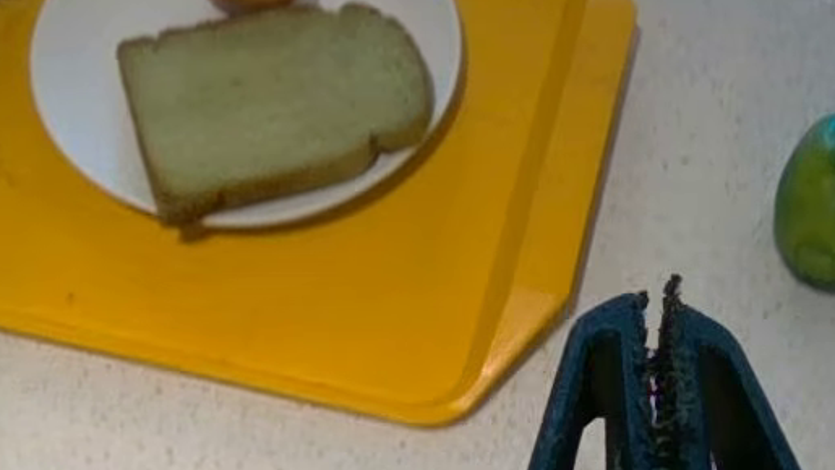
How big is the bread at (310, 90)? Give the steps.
Real size ≈ 13.4 cm
Edge pixels: (138, 136), (422, 61)
Apparent size = √((422 - 138)² + (136 - 61)²) = 294 px
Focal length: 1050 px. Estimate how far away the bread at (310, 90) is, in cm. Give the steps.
Depth = focal length · real size / apparent size = 1050 · 13.4 / 294 = 47.9 cm
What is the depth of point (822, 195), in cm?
45.3
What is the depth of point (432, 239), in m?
0.496
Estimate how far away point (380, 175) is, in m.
0.487
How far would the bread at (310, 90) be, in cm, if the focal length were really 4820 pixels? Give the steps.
Depth = focal length · real size / apparent size = 4820 · 13.4 / 294 = 219.7 cm
